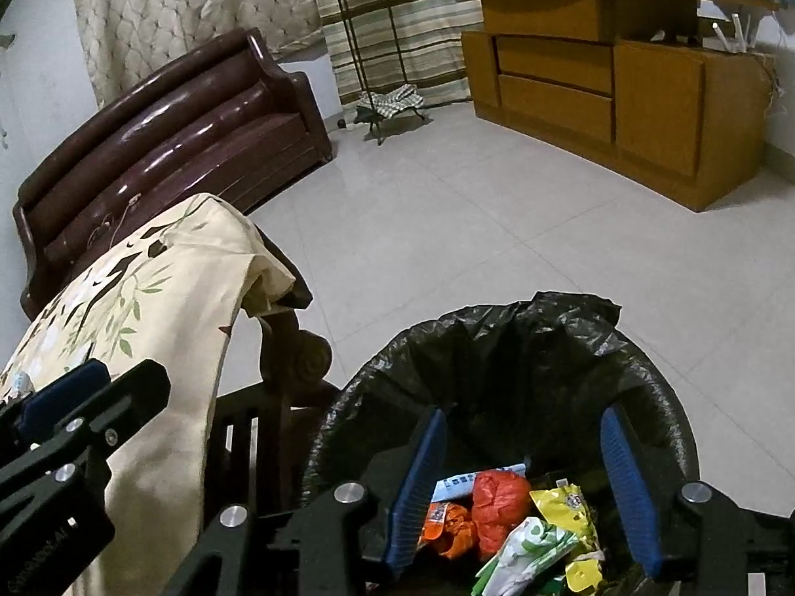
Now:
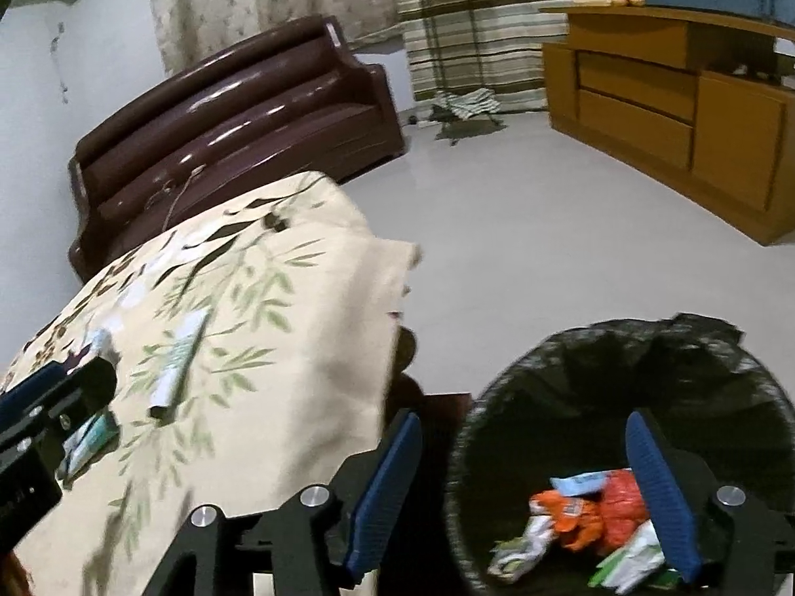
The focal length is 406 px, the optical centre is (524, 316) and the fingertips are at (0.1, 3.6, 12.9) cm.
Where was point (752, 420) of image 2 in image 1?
[623, 409]
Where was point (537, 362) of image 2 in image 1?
[385, 362]
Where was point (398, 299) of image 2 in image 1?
[229, 313]
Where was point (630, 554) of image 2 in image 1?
[501, 564]
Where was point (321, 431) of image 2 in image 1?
[145, 448]
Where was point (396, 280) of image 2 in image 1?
[229, 295]
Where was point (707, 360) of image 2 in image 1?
[566, 343]
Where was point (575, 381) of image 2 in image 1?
[428, 378]
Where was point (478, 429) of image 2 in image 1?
[330, 437]
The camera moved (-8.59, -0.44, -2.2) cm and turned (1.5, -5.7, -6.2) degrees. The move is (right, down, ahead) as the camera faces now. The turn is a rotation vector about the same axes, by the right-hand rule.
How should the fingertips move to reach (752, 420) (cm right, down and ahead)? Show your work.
In image 1: (623, 409)
Lens distortion: too large to triangulate
Estimated depth ≈ 24.7 cm
Right of the camera ≈ 16.1 cm
Down from the camera ≈ 7.4 cm
Offset = (right, down, depth) − fingertips = (16.1, 7.4, 24.7) − (0.1, 3.6, 12.9) = (16.0, 3.8, 11.8) cm
Is that point where the fingertips would close? no
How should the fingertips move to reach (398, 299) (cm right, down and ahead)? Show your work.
In image 1: (229, 313)
Lens distortion: too large to triangulate
Estimated depth ≈ 24.6 cm
Right of the camera ≈ -7.9 cm
Down from the camera ≈ -1.0 cm
Offset = (right, down, depth) − fingertips = (-7.9, -1.0, 24.6) − (0.1, 3.6, 12.9) = (-8.0, -4.6, 11.7) cm
Is that point where the fingertips would close? no
